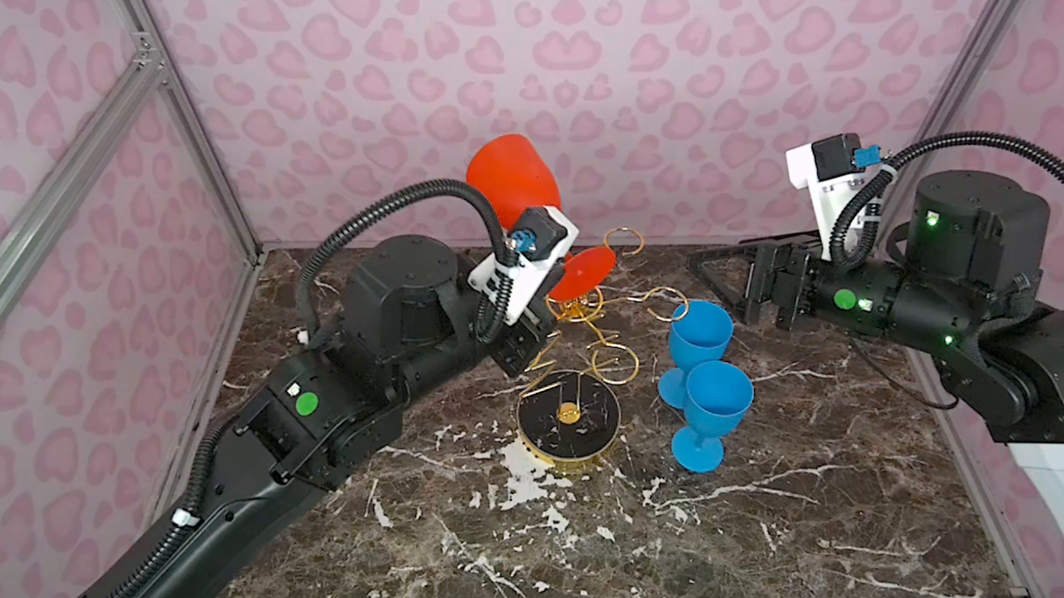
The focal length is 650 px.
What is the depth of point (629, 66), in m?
1.005
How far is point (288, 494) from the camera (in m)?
0.407
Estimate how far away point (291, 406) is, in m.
0.421
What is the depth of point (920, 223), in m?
0.424
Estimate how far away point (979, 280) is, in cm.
40.8
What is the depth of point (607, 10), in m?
0.939
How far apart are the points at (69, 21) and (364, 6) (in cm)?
36.0
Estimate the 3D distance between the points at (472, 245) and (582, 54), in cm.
40.9
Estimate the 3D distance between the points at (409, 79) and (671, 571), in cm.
80.6
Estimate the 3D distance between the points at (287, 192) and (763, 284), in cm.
93.8
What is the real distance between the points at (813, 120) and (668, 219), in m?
0.297
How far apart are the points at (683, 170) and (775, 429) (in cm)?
46.6
